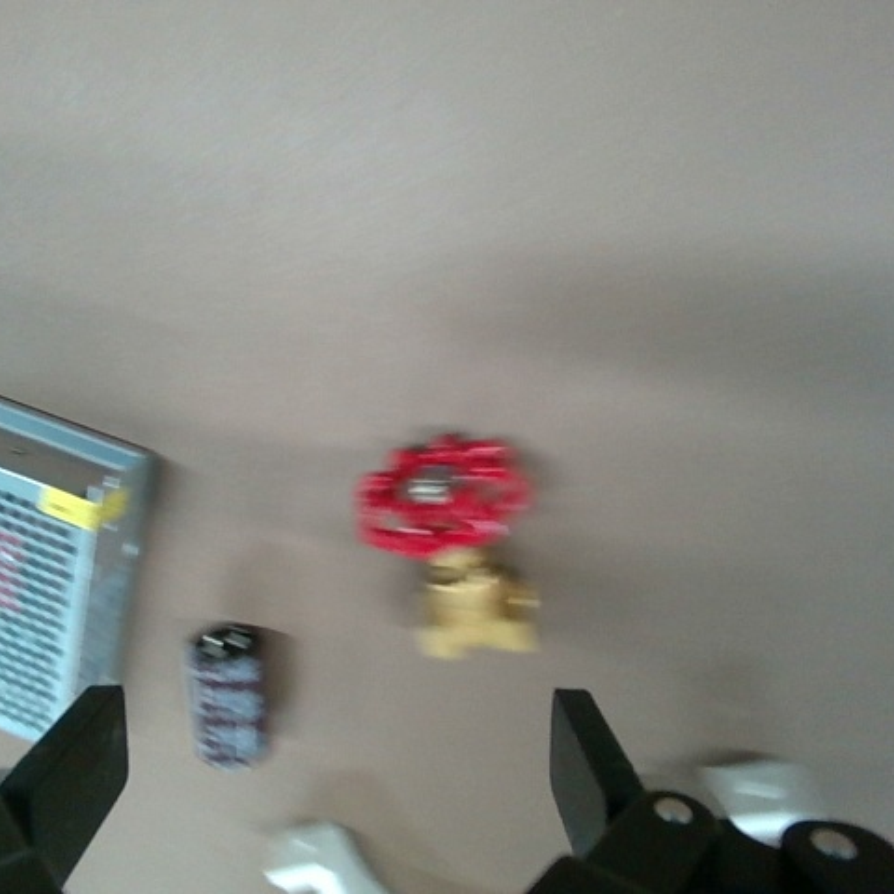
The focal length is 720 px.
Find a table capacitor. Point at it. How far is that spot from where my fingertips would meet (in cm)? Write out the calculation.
Where the fingertips would meet: at (338, 727), depth ≈ 16.4 cm
Table capacitor: at (233, 693), depth ≈ 26.2 cm
Ahead = object depth − fingertip depth = 26.2 − 16.4 = 9.8 cm
Right of the fingertips ≈ -4.4 cm
Down from the fingertips ≈ 2.5 cm
Distance = √(ahead² + right² + down²) = √(9.8² + (-4.4)² + 2.5²) = 11.0 cm
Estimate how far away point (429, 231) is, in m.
0.226
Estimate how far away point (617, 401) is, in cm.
22.9
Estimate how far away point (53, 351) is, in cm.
26.7
